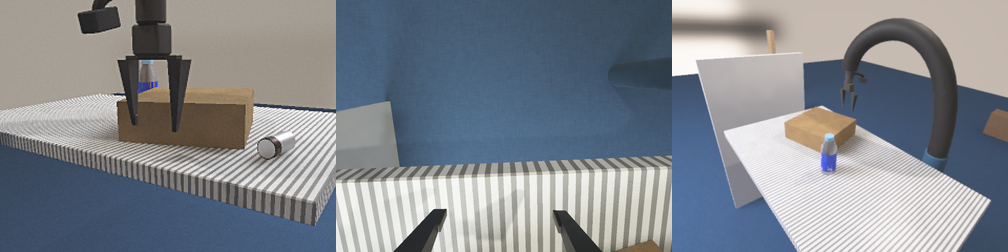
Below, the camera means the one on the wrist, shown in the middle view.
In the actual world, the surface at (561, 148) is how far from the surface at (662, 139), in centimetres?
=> 42.2 cm
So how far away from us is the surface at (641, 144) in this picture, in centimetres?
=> 95.1 cm
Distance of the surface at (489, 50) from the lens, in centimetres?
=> 86.9 cm
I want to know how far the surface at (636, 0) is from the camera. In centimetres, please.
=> 83.6 cm
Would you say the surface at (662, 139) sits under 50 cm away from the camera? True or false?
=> False
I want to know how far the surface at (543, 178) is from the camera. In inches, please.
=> 8.0 in
